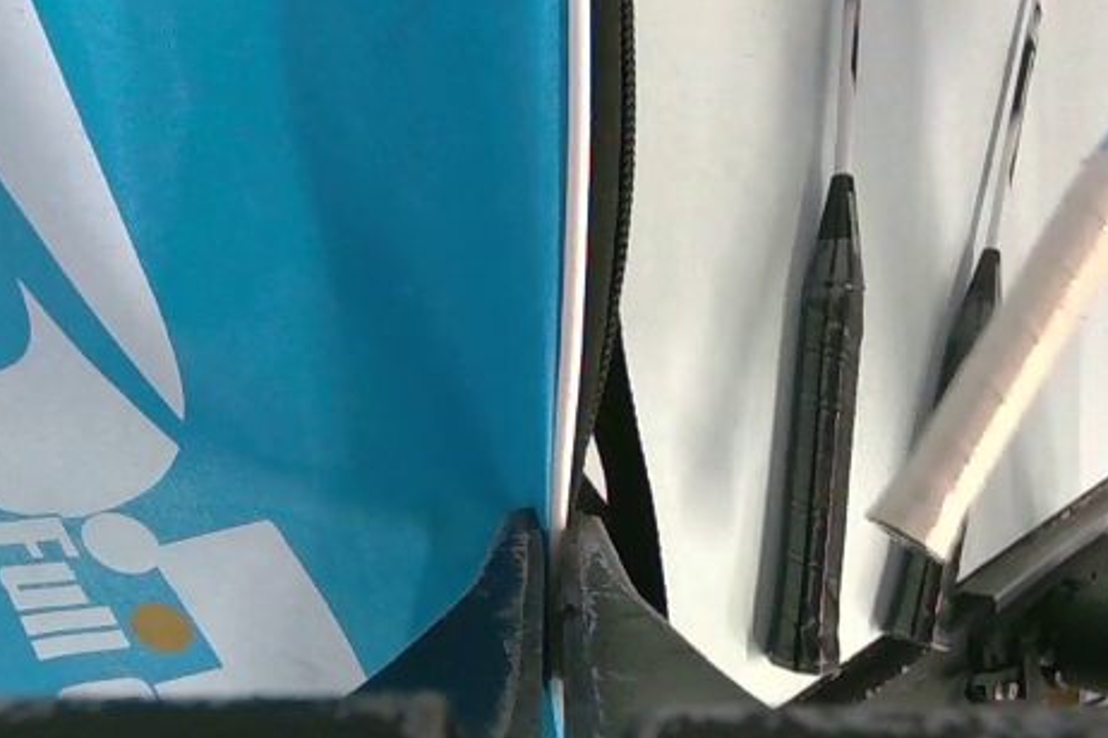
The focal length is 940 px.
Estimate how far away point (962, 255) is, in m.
0.49
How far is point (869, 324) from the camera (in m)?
0.44
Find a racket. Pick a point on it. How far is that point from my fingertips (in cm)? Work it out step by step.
Where the fingertips would meet: pixel (557, 530), depth ≈ 14.9 cm
Racket: pixel (926, 501), depth ≈ 32.1 cm
Ahead = object depth − fingertip depth = 32.1 − 14.9 = 17.2 cm
Right of the fingertips ≈ 12.5 cm
Down from the fingertips ≈ 1.1 cm
Total distance = √(ahead² + right² + down²) = √(17.2² + 12.5² + 1.1²) = 21.3 cm
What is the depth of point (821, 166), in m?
0.40
